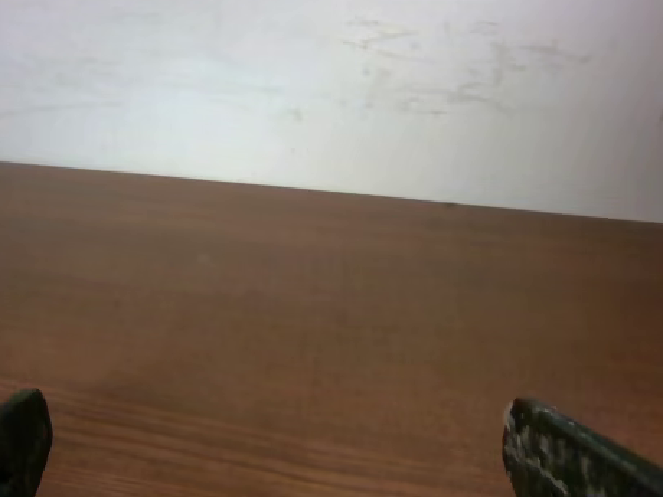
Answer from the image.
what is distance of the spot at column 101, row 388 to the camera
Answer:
The spot at column 101, row 388 sits about 30.5 cm away.
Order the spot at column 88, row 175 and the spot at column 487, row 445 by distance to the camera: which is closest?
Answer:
Going with the spot at column 487, row 445.
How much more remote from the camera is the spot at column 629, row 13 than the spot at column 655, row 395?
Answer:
The spot at column 629, row 13 sits 16.1 cm further back.
